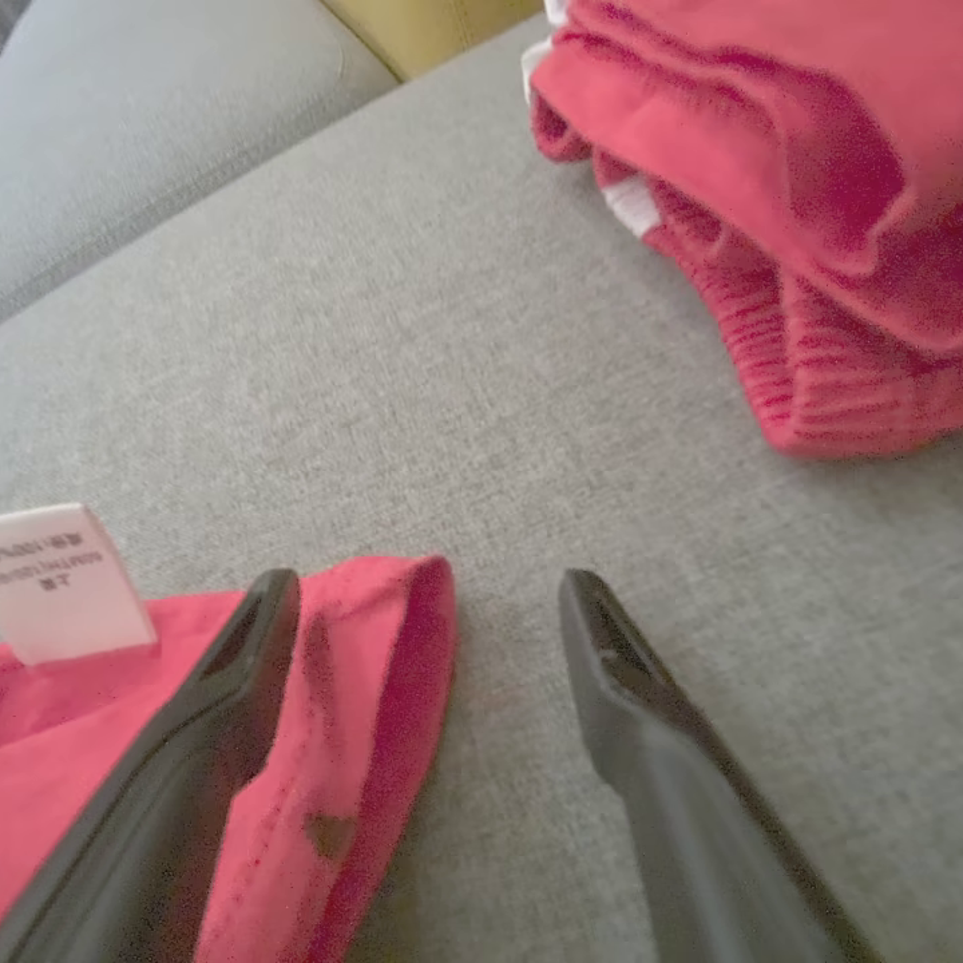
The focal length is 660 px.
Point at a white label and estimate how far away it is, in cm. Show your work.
Position in the image: (40, 559)
Endpoints: (16, 513), (88, 653)
Apparent span = sqrt((88 - 16)^2 + (653 - 513)^2) = 157 px
Physical span: about 3.0 cm
Depth = focal length * physical span / apparent span = 660 * 3.0 / 157 = 12.6 cm
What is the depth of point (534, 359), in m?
0.144
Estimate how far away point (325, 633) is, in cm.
10.8
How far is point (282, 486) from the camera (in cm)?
15.0
